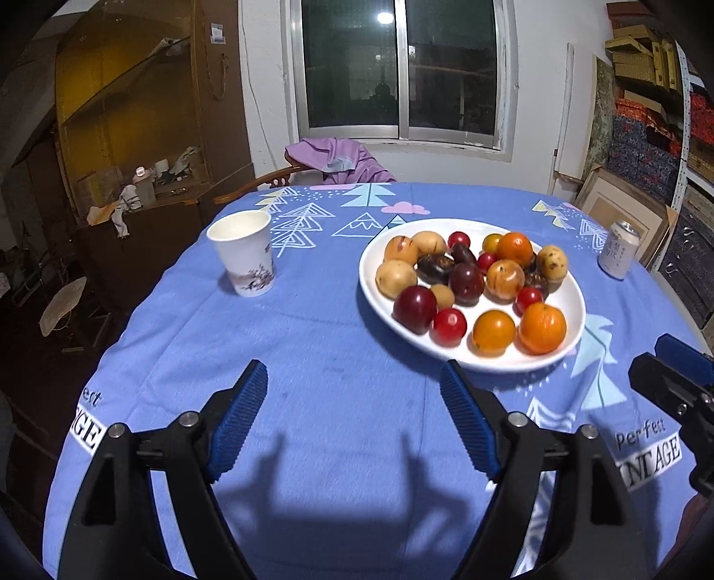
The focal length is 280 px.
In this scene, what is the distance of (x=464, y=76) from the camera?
3.316 ft

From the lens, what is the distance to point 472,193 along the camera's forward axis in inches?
21.08

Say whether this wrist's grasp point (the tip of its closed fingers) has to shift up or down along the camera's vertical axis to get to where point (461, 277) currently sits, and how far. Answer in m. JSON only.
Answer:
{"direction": "up", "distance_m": 0.051}

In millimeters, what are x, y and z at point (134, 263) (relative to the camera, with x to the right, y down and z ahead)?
(-1069, -152, 1022)

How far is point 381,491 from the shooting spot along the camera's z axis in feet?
0.476

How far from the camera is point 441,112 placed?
45.89 inches

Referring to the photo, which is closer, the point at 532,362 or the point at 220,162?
the point at 532,362

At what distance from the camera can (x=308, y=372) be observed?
22.4cm

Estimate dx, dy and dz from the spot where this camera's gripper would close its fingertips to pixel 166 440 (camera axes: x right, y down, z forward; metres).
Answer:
(-0.053, 0.007, -0.073)

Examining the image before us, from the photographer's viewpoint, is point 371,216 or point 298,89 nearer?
point 371,216

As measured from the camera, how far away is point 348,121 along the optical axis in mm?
1272

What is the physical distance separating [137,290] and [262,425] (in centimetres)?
143.6

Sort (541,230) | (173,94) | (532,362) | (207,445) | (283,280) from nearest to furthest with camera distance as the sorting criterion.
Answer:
1. (207,445)
2. (532,362)
3. (283,280)
4. (541,230)
5. (173,94)

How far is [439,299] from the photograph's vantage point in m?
0.244

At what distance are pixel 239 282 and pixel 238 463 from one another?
0.637 ft

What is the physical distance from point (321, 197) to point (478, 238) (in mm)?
321

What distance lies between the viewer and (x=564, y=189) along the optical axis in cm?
115.1

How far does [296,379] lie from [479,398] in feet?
0.550

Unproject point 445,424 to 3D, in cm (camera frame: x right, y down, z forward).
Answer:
(6.9, 9.7, 17.9)

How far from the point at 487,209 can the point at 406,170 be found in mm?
941

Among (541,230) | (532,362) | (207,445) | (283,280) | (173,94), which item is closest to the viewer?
(207,445)

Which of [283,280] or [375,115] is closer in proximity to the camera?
[283,280]

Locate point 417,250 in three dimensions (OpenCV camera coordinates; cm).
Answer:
(7.1, -4.8, 29.7)

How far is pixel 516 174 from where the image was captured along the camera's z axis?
119.5 centimetres

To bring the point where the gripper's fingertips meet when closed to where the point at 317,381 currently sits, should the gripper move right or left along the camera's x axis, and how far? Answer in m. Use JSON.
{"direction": "left", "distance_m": 0.029}

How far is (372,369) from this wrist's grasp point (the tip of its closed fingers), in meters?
0.099

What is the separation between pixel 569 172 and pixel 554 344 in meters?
1.561
